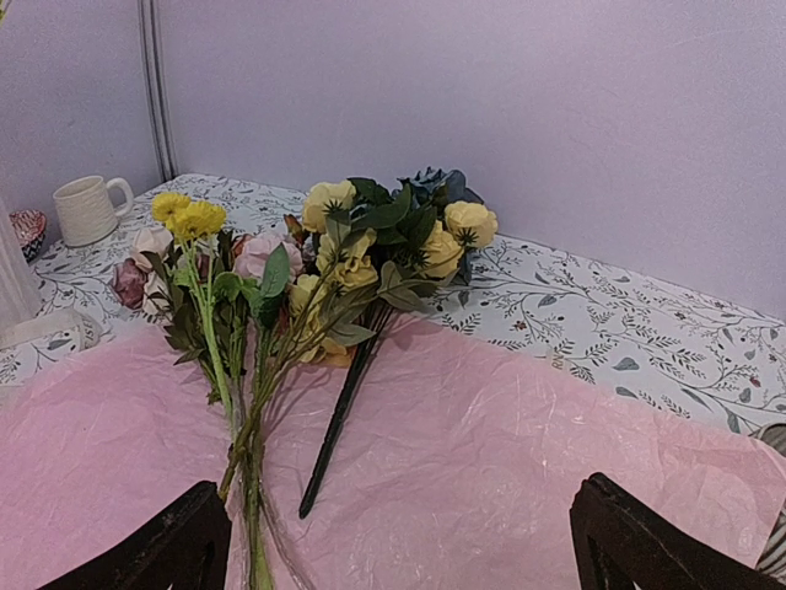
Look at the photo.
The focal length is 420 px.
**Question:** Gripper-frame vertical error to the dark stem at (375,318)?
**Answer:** 9.6 centimetres down.

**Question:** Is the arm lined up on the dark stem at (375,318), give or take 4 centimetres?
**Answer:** No.

